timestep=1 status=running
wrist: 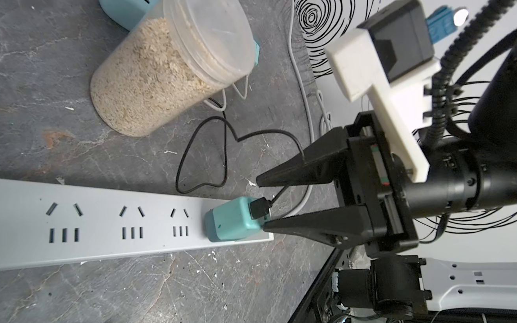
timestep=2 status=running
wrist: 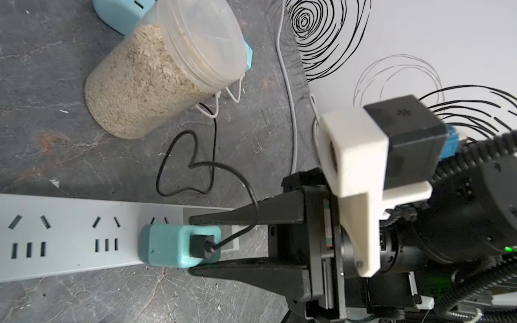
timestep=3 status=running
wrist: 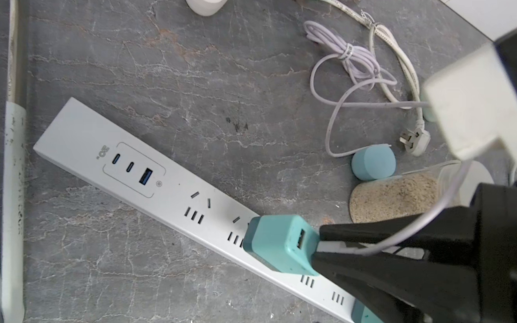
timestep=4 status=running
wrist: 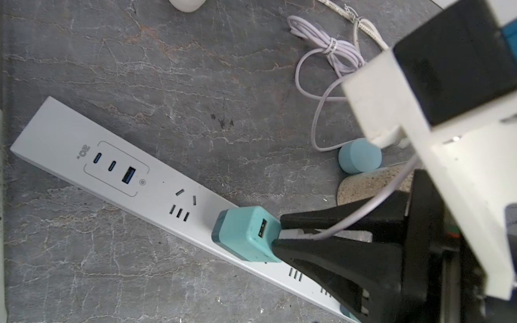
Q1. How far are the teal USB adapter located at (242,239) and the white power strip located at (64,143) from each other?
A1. 14.0 cm.

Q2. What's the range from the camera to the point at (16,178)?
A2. 18.5 cm.

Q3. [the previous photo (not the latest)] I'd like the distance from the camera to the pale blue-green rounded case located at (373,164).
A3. 33.9 cm.

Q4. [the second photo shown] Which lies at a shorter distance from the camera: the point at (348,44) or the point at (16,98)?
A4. The point at (16,98).

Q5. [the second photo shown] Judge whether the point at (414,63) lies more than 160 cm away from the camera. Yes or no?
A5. No.

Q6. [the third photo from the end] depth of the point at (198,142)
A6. 31.3 cm.

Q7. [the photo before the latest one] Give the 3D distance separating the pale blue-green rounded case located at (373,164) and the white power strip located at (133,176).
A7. 27.8 cm.

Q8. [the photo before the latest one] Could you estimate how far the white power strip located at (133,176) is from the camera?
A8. 19.4 cm.

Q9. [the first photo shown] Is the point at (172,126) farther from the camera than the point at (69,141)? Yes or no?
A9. Yes.

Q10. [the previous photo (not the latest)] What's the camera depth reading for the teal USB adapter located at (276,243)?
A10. 16.6 cm.

